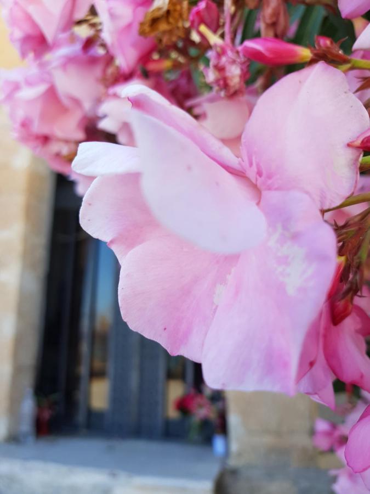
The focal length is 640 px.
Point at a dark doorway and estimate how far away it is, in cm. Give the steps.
Position in the image: (102, 343)
Opposite edges: (58, 179), (137, 436)
Span in pixels = sqrt((137 - 58)^2 + (436 - 179)^2) = 269 px
Real span ≈ 163.8 cm
Distance from the camera = focal length * real span / span in pixels = 640 * 163.8 / 269 = 389.7 cm
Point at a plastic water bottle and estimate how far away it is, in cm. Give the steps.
Position in the image: (27, 417)
Opposite edges: (26, 442), (29, 387)
Span in pixels = sqrt((29 - 26)^2 + (442 - 387)^2) = 55 px
Real span ≈ 30.2 cm
Distance from the camera = focal length * real span / span in pixels = 640 * 30.2 / 55 = 351.4 cm
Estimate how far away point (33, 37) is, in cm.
122.1
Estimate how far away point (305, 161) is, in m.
0.917
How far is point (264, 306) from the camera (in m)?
0.896
